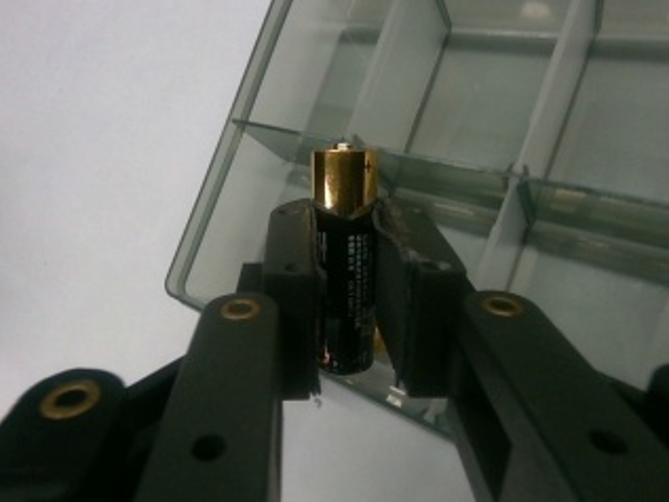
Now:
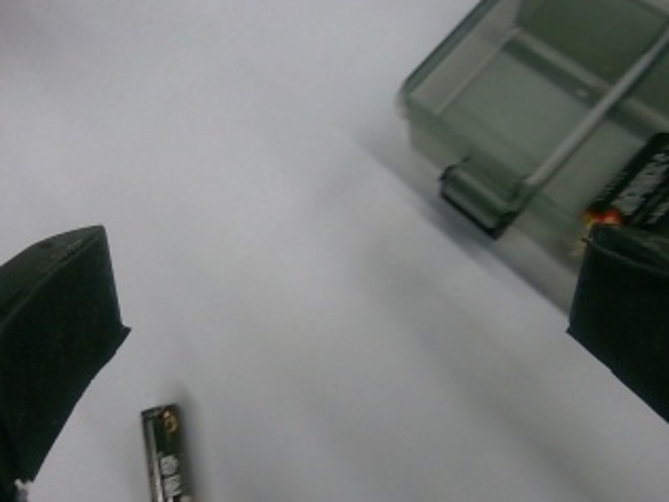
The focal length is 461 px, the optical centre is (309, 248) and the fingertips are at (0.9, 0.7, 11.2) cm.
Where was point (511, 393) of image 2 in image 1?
out of view
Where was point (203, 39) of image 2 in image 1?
[82, 265]
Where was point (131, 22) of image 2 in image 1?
[34, 270]
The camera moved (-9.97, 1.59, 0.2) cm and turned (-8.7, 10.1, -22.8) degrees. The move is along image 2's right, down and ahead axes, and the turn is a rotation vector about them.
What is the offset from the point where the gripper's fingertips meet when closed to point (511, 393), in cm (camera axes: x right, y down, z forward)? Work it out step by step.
Match in image 1: out of view, so can't triangulate
Depth ≈ 15.7 cm
Right of the camera = (x - centre x) × depth / focal length = (511 - 309) × 15.7 / 461 = 6.9 cm
Down from the camera = (y - centre y) × depth / focal length = (393 - 248) × 15.7 / 461 = 4.9 cm
Offset = (right, down, depth) - fingertips = (6.9, 4.9, 15.7) - (0.9, 0.7, 11.2) = (6.0, 4.2, 4.5) cm
Between the fingers? no
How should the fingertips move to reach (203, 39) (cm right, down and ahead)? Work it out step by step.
Match in image 1: (82, 265)
Lens distortion: small
Corrected for the turn = (82, 265) rotated by (8.7, -10.1, 22.8) degrees = (-6, 75)
Parallax in x = -6 - 203 = -209 px
Pixels from centre = -6 - 309 = -315 px
Depth = (focal length × move right - pixels from centre × move ahead) / parallax = (461 × (-9.97) - (-315) × 0.2) / (-209) = (-4596.17 - (-63)) / (-209) = -4533.17 / (-209) = 21.7 cm
Right of the camera ≈ -5.0 cm
Down from the camera ≈ -10.0 cm
Offset = (right, down, depth) - fingertips = (-5.0, -10.0, 21.7) - (0.9, 0.7, 11.2) = (-5.9, -10.7, 10.5) cm
Between the fingers? no
